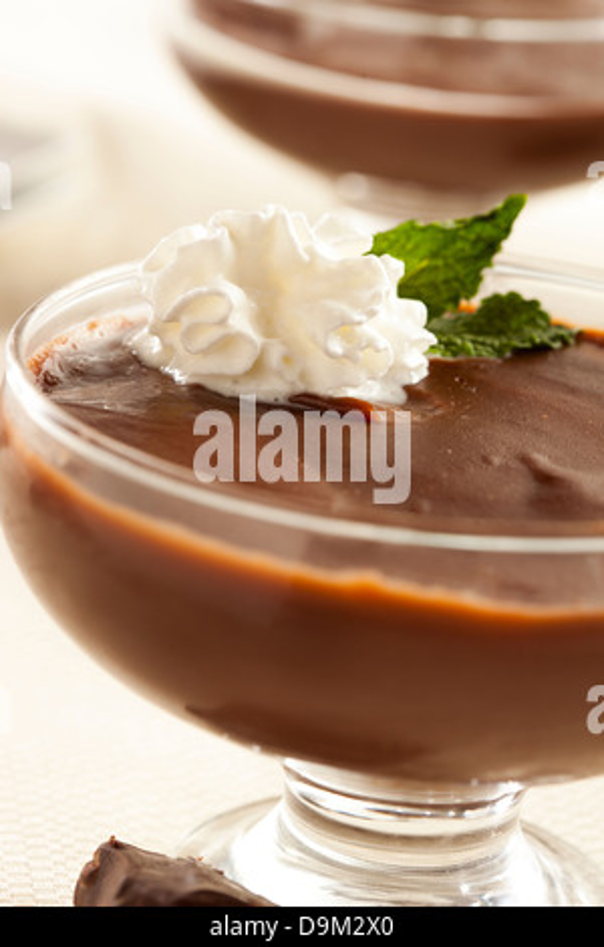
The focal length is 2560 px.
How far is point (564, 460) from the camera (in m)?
0.353
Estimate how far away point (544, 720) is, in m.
0.337
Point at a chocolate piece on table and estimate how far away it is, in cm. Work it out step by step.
Pixel: (156, 881)
Endpoints: (81, 873), (274, 905)
Apparent size = sqrt((274 - 81)**2 + (905 - 873)**2) = 196 px
Real size ~ 2.6 cm
Depth = focal length * real size / apparent size = 2560 * 2.6 / 196 = 34.0 cm
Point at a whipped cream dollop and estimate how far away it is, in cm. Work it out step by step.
Pixel: (282, 309)
Endpoints: (141, 281), (431, 337)
Apparent size = sqrt((431 - 141)**2 + (337 - 281)**2) = 295 px
Real size ~ 4.2 cm
Depth = focal length * real size / apparent size = 2560 * 4.2 / 295 = 36.4 cm
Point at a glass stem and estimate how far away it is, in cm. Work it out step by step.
Pixel: (397, 821)
Endpoints: (280, 810), (520, 833)
Apparent size = sqrt((520 - 280)**2 + (833 - 810)**2) = 241 px
Real size ~ 3.6 cm
Depth = focal length * real size / apparent size = 2560 * 3.6 / 241 = 38.2 cm
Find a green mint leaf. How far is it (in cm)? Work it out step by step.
Pixel: (447, 254)
Endpoints: (399, 285), (524, 204)
Apparent size = sqrt((524 - 399)**2 + (285 - 204)**2) = 149 px
Real size ~ 2.4 cm
Depth = focal length * real size / apparent size = 2560 * 2.4 / 149 = 41.2 cm
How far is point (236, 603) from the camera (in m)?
0.331
